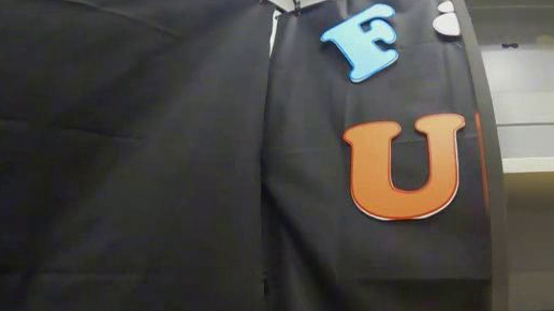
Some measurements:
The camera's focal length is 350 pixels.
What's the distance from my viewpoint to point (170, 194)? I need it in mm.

797 mm

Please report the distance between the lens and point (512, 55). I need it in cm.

52.6 cm

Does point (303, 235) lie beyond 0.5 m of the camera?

yep

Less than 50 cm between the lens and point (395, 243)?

nope

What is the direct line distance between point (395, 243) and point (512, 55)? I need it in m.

0.525 m

